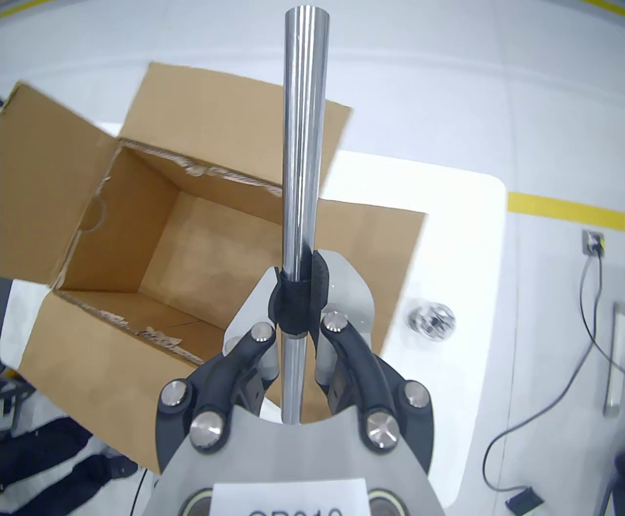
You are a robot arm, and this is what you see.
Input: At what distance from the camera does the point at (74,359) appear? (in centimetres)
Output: 26.4cm
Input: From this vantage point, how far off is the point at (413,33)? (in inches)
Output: 46.9in
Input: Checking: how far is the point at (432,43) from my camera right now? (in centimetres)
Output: 117.1cm
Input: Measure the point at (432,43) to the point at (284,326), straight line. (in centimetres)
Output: 173.6cm
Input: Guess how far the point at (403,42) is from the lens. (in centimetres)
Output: 119.0cm
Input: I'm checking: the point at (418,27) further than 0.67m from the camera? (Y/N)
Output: Y
